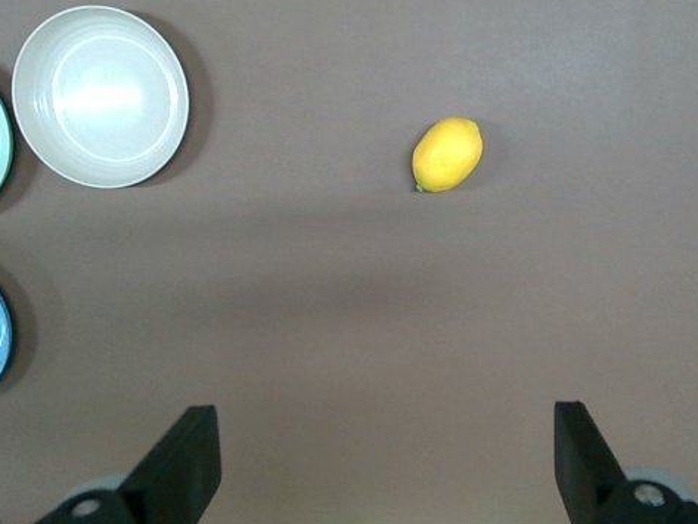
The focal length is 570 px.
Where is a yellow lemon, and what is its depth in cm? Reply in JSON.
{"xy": [447, 154], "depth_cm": 58.6}
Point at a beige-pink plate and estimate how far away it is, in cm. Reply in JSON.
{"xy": [101, 96], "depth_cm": 64.3}
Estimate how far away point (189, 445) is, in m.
0.130
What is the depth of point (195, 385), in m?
0.699
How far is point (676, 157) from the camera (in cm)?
63.8
